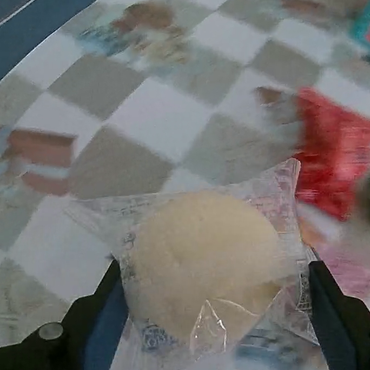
Camera distance of point column 324, row 7?
(1) 362 mm
(2) 165 mm

1

Can you tell me whether point column 120, row 288 or point column 35, row 8 is closer to the camera?
(1) point column 35, row 8
(2) point column 120, row 288

2

Less than 400 mm between the lens and point column 39, row 110?
(1) No
(2) Yes

2

Camera distance of point column 322, row 306?
(1) 24 mm
(2) 47 mm
(3) 91 mm

3

Guess how far point column 298, row 68 is from the lens.
(1) 553 mm
(2) 302 mm

2

From the camera, how far is point column 342, row 9?
(1) 686 mm
(2) 367 mm

2

